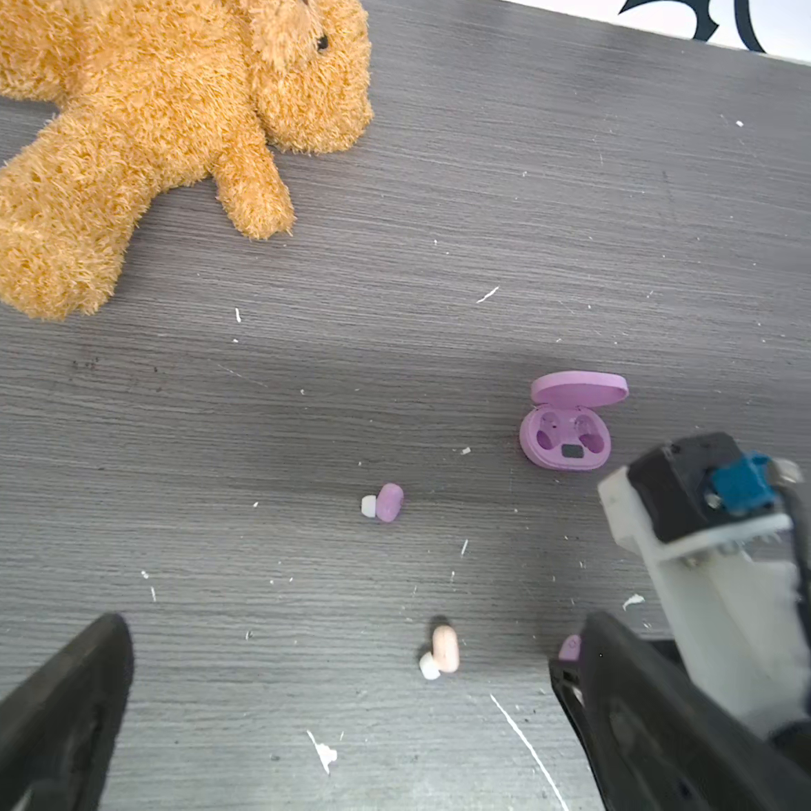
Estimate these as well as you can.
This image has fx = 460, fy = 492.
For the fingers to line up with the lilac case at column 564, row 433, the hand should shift 5.7 inches right.
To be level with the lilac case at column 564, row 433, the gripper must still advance 7.7 inches.
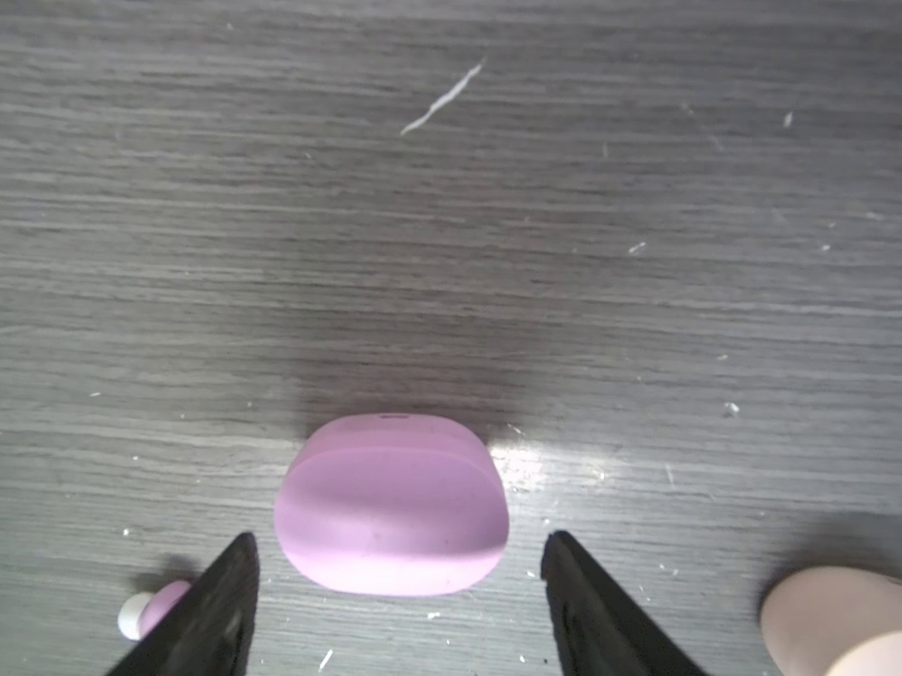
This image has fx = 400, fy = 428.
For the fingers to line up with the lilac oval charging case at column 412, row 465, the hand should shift 0.1 inches right.
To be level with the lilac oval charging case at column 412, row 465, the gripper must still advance 0.3 inches.
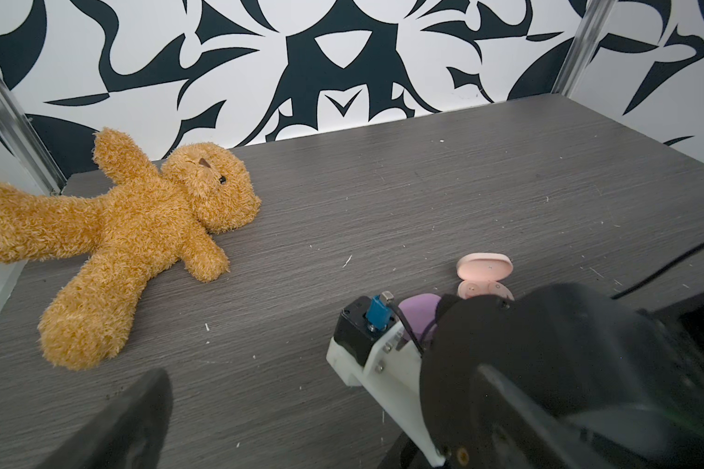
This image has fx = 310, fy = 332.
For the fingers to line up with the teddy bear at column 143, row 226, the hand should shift 8.1 inches left.
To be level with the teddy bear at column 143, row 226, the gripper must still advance 10.5 inches.
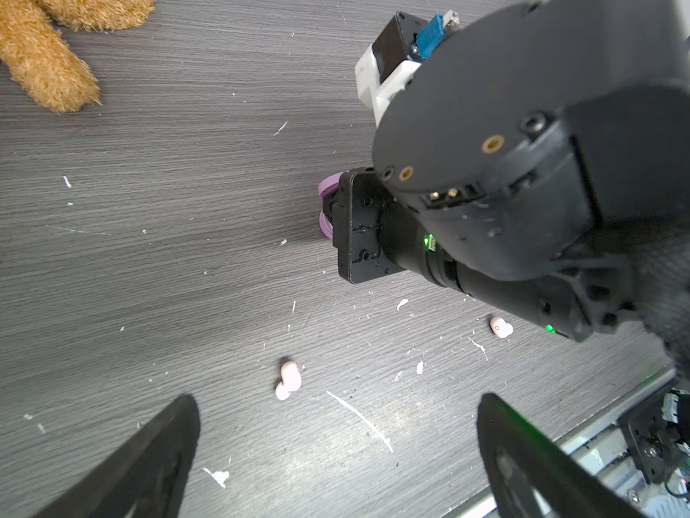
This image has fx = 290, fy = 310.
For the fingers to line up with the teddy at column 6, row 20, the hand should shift 9.3 inches left.
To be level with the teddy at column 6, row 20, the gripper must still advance 7.8 inches.
